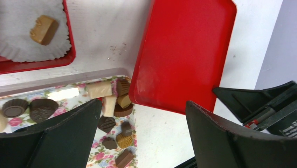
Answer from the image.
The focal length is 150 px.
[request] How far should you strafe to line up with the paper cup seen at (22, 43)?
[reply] left 5.5 inches
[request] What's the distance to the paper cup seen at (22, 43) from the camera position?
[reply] 6.8 inches
